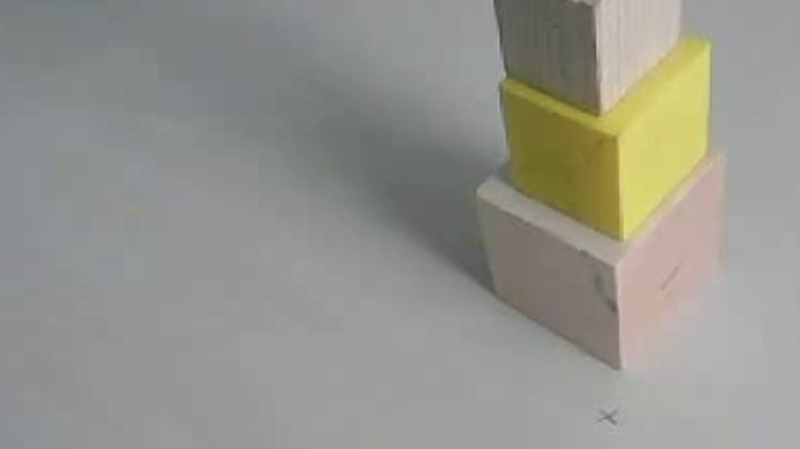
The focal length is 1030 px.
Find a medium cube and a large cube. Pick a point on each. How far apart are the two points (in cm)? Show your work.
Medium cube: pixel (588, 13), depth ≈ 35.5 cm
Large cube: pixel (605, 261), depth ≈ 43.8 cm
Gap across the image ≈ 7.8 cm
Depth gap = 43.8 - 35.5 = 8.3 cm
Distance = sqrt(gap across the image^2 + depth gap^2) = sqrt(7.8^2 + 8.3^2) = 11.4 cm
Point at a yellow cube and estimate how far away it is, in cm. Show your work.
Position in the image: (609, 143)
Edge pixels: (508, 173), (709, 126)
Apparent size = sqrt((709 - 508)^2 + (173 - 126)^2) = 206 px
True size ≈ 8.6 cm
Depth = focal length * true size / apparent size = 1030 * 8.6 / 206 = 43.0 cm
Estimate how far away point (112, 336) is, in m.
0.580
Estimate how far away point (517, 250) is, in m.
0.488
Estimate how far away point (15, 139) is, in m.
0.692
